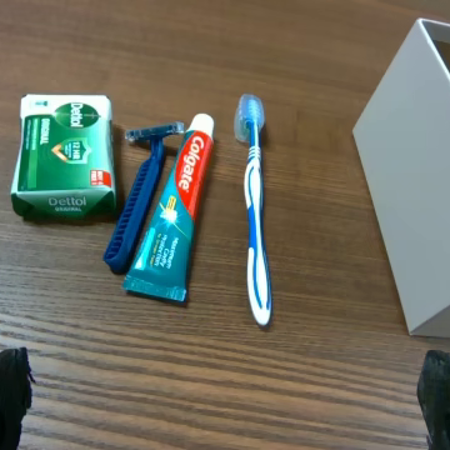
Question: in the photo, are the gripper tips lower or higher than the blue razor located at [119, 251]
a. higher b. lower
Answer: b

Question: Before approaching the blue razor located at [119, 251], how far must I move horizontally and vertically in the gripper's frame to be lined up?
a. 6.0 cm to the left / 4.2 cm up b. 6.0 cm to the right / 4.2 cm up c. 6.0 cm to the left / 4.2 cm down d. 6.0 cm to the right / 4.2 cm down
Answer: c

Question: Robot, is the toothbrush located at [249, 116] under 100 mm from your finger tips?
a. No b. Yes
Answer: a

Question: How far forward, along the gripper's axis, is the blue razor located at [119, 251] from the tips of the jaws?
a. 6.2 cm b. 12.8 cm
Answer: b

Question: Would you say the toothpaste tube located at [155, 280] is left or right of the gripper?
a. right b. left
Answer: b

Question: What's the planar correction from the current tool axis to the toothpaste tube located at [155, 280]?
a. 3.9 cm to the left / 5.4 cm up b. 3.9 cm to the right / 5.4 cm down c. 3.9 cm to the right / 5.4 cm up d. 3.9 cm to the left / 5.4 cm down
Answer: d

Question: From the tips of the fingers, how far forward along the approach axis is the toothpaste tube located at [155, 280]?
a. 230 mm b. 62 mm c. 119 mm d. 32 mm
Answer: c

